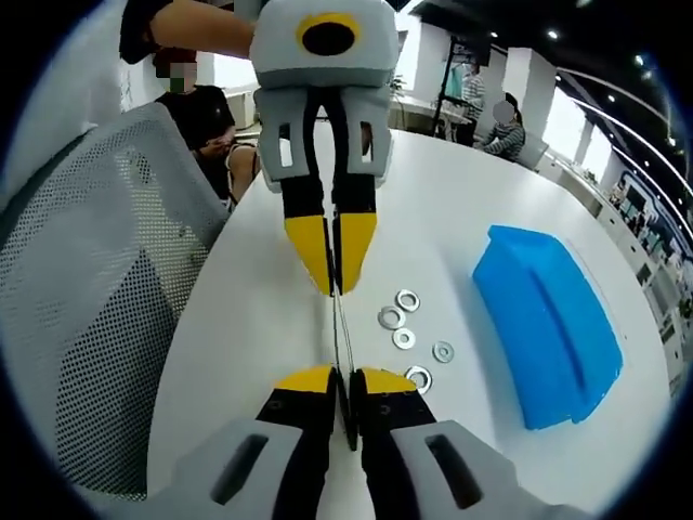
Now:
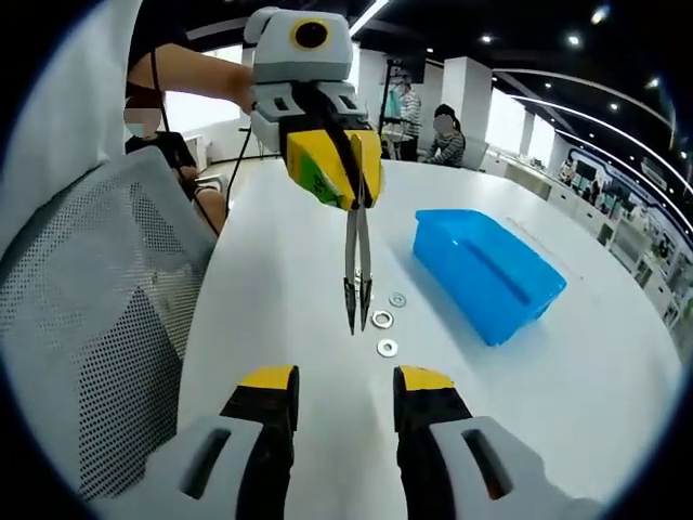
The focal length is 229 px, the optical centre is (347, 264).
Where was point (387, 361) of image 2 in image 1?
hidden
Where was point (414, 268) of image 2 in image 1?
[470, 301]
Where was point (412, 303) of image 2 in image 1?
[458, 357]
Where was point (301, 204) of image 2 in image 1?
hidden
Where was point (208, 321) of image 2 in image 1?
[195, 338]
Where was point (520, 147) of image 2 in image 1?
[575, 155]
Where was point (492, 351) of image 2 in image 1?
[530, 435]
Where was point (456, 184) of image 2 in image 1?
[519, 185]
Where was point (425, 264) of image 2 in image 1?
[483, 298]
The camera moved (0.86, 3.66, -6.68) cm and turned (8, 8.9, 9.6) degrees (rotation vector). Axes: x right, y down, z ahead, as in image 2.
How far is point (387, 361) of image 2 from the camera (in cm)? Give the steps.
Same point in image 1: hidden, so can't triangulate
Depth ≈ 15.7 cm
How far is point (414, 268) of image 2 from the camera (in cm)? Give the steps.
Same point in image 1: (470, 301)
Lens distortion: too large to triangulate
Depth ≈ 25.0 cm
